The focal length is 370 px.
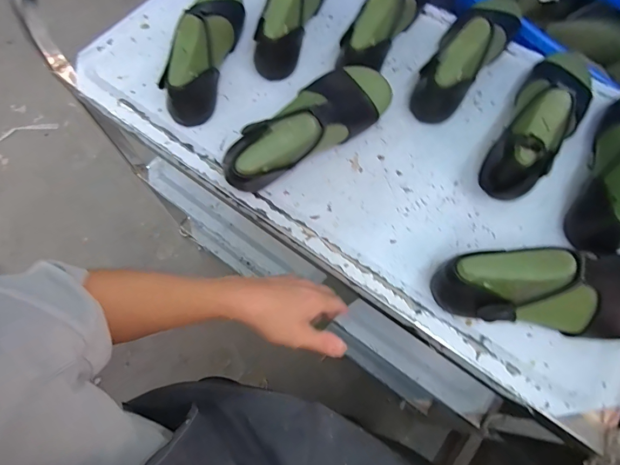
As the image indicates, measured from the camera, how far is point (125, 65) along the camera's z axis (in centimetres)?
53.8

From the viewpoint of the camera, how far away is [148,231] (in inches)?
48.62

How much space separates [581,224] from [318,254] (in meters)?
0.292

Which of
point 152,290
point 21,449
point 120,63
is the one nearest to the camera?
point 21,449

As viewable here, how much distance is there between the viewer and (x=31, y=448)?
0.591 ft

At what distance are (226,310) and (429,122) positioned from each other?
357 millimetres

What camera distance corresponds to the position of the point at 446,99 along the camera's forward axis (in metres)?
0.485

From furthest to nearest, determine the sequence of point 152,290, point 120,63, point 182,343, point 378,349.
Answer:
point 182,343 > point 378,349 > point 120,63 > point 152,290

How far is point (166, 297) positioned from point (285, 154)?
0.197 meters

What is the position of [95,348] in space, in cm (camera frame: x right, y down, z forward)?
(-17.0, 9.2, 29.2)

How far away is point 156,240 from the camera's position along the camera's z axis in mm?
1220

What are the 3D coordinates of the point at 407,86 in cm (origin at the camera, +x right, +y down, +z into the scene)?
(13.8, -20.7, 52.6)

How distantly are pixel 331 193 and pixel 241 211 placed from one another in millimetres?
116

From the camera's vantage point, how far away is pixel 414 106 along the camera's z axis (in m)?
0.500

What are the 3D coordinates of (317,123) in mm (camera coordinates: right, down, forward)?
(8, -117, 397)

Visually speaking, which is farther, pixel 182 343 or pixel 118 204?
pixel 118 204

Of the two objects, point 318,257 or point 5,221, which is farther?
point 5,221

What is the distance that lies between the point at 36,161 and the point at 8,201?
17.0 centimetres

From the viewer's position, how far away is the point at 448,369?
636mm

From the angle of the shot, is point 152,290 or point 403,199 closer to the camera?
point 152,290

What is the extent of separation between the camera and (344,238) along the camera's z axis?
1.440 feet

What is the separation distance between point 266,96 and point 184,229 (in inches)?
25.08

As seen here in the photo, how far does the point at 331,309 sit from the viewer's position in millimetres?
422
